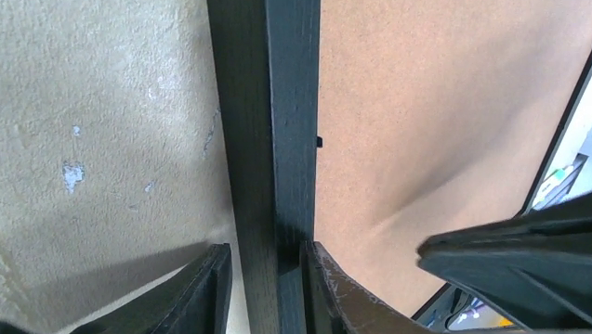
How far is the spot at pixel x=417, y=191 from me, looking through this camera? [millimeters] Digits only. 259
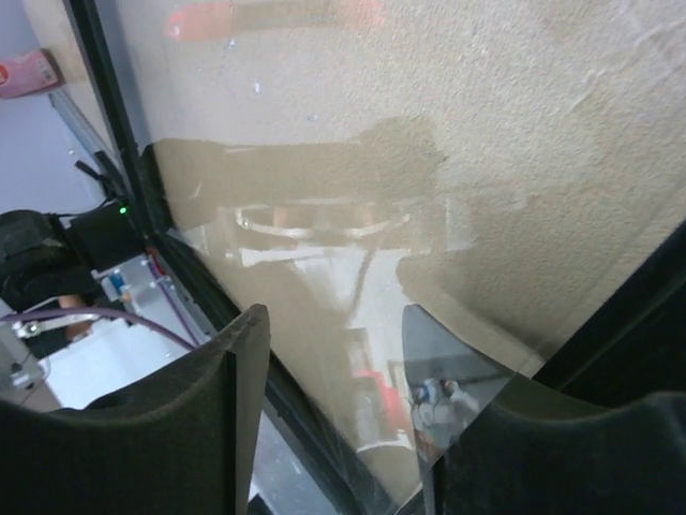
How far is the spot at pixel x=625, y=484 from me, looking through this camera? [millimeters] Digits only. 39
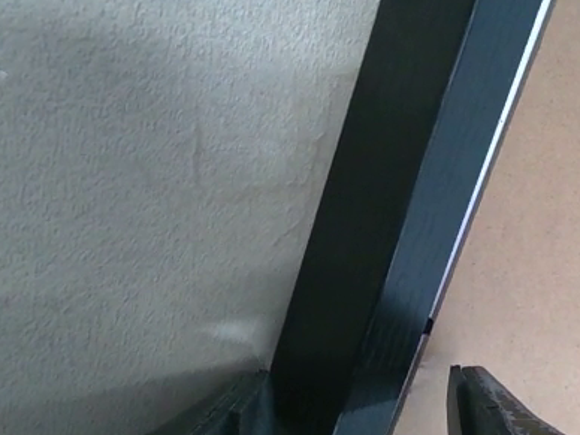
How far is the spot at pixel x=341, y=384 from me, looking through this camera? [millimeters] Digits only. 130
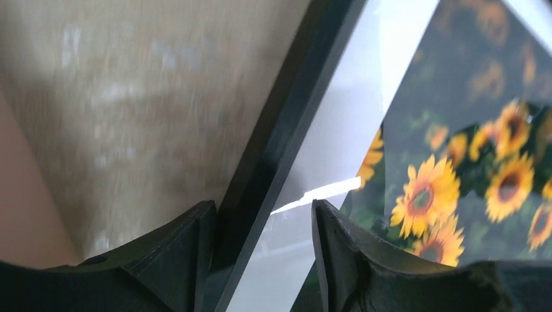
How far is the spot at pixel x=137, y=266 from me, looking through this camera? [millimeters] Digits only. 66
